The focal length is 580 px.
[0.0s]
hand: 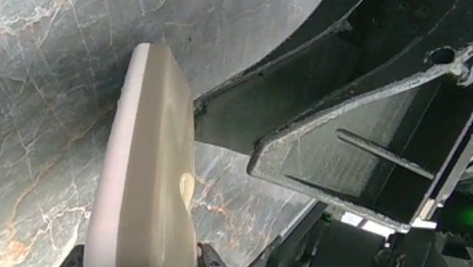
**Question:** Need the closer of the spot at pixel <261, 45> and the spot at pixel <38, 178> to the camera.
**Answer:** The spot at pixel <38, 178>, it seems.

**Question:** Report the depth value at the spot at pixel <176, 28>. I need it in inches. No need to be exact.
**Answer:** Somewhere near 9 inches.

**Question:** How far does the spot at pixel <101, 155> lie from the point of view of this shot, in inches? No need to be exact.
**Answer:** About 8 inches.

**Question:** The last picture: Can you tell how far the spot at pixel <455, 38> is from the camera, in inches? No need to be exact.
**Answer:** The spot at pixel <455, 38> sits about 9 inches away.

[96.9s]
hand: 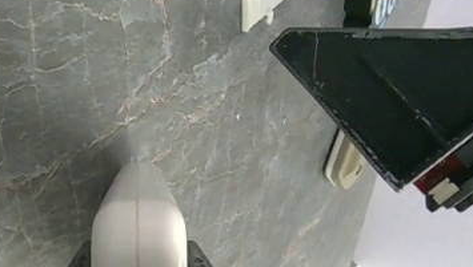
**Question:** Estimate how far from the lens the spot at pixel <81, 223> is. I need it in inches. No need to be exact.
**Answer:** About 8 inches.

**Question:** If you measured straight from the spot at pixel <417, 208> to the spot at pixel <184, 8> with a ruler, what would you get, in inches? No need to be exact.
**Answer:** I'd say 24 inches.

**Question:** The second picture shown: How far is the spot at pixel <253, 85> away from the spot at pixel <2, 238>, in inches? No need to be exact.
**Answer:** approx 7 inches

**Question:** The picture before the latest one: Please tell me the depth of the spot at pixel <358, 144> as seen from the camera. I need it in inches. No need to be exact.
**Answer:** It's roughly 8 inches from the lens.

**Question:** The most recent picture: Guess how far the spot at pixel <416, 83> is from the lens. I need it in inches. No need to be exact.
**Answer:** Somewhere near 9 inches.

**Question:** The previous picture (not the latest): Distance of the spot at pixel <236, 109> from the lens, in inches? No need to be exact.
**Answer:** 9 inches or so.

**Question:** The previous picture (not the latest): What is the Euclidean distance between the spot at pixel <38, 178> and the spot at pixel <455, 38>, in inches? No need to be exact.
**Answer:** ~6 inches

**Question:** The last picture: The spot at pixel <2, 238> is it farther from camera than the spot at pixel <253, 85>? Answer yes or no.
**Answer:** no

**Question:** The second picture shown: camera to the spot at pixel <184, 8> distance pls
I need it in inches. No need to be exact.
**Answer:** 9 inches from the camera.

